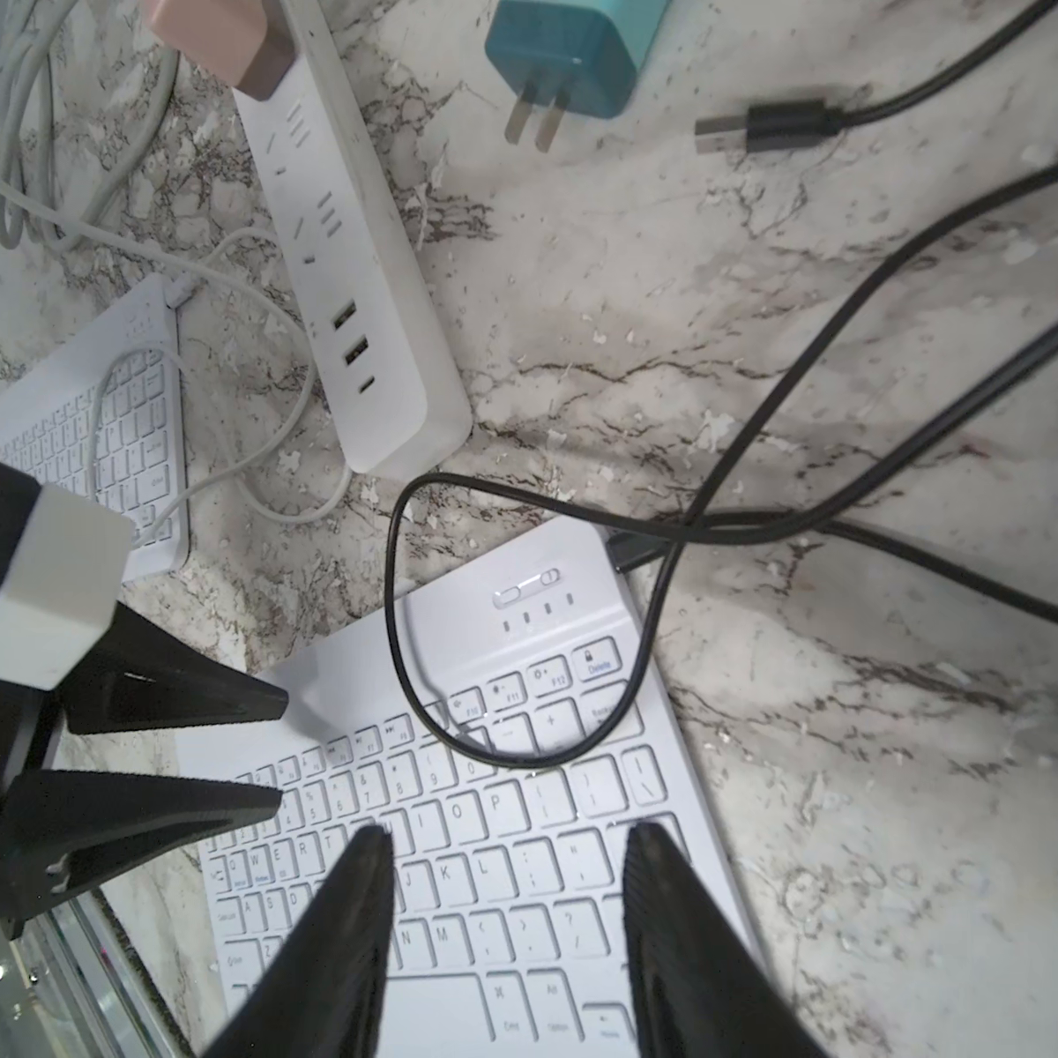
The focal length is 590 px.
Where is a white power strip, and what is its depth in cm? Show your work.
Position in the image: (365, 302)
Opposite edges: (284, 75), (421, 472)
Span in pixels = √((421 − 284)² + (472 − 75)²) = 420 px
Actual span ≈ 15.8 cm
Depth = focal length × actual span / span in pixels = 590 × 15.8 / 420 = 22.2 cm
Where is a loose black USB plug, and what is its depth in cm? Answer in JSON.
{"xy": [769, 123], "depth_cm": 14.7}
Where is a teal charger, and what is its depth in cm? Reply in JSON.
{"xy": [567, 55], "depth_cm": 16.1}
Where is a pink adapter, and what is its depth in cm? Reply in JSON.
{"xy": [228, 38], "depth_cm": 21.0}
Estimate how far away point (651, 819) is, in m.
0.163
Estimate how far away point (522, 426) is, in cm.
19.6
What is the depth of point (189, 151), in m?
0.315
